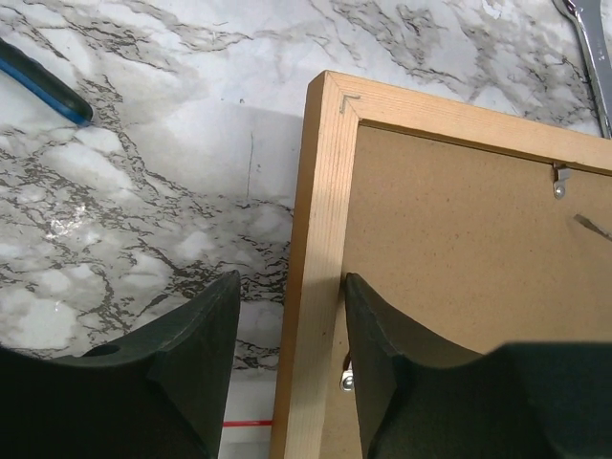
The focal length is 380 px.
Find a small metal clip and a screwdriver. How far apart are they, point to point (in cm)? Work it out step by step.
Small metal clip: at (561, 171), depth ≈ 18.1 cm
Screwdriver: at (24, 69), depth ≈ 13.9 cm
Difference across the image ≈ 23.2 cm
Depth difference = 18.1 − 13.9 = 4.2 cm
Straight-line distance = √(difference across the image² + depth difference²) = √(23.2² + 4.2²) = 23.6 cm
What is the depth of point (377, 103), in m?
0.14
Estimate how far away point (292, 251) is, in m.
0.15
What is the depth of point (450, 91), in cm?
22.5
